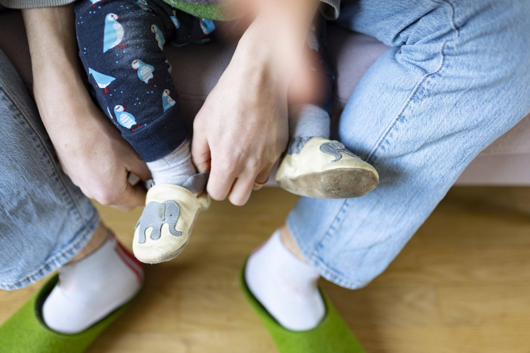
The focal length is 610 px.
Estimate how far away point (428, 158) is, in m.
0.653
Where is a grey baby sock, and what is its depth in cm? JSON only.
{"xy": [173, 166], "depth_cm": 66.5}
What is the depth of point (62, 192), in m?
0.695
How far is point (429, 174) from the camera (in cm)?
66.7
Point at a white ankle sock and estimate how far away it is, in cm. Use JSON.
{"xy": [285, 286], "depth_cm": 83.6}
